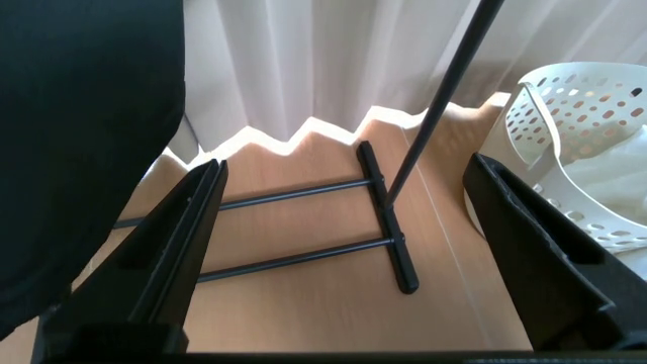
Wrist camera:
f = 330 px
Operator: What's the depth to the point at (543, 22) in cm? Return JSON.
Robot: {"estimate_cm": 66.5}
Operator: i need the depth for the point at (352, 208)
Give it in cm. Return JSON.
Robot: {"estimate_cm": 84.8}
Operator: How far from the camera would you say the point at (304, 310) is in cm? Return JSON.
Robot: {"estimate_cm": 71.8}
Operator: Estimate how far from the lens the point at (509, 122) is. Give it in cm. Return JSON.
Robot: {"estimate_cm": 65.3}
